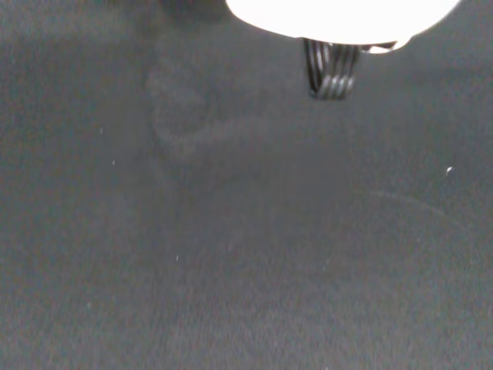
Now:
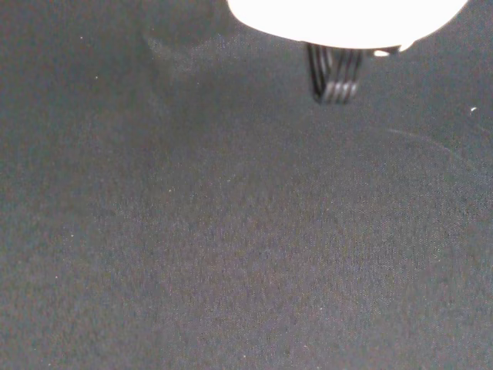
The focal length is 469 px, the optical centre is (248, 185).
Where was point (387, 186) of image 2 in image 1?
[378, 245]
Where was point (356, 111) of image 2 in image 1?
[341, 177]
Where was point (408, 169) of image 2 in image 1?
[396, 228]
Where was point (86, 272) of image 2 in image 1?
[102, 342]
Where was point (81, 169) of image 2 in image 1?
[99, 244]
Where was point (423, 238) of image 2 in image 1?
[419, 294]
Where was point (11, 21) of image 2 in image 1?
[43, 121]
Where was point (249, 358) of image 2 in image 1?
out of view
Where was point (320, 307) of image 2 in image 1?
out of view
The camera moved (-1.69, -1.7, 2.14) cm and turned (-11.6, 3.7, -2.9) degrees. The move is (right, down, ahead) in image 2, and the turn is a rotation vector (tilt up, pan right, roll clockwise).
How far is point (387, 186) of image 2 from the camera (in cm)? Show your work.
Match in image 1: (378, 245)
Lens distortion: small
Without the rotation = (378, 245) rotated by (11.6, -3.7, 2.9) degrees = (344, 155)
Disparity in x = 344 - 387 = -43 px
Pixels from centre = 344 - 248 = 96 px
Depth = (focal length * move right - pixels from centre * move ahead) / disparity = (469 * (-1.69) - 96 * 2.14) / (-43) = (-792.61 - 205.44) / (-43) = -998.05 / (-43) = 23.2 cm
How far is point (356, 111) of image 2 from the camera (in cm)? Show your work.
Match in image 1: (341, 177)
Lens distortion: small
Without the rotation = (341, 177) rotated by (11.6, -3.7, 2.9) degrees = (314, 85)
Disparity in x = 314 - 356 = -42 px
Pixels from centre = 314 - 248 = 66 px
Depth = (focal length * move right - pixels from centre * move ahead) / disparity = (469 * (-1.69) - 66 * 2.14) / (-42) = (-792.61 - 141.24) / (-42) = -933.85 / (-42) = 22.2 cm
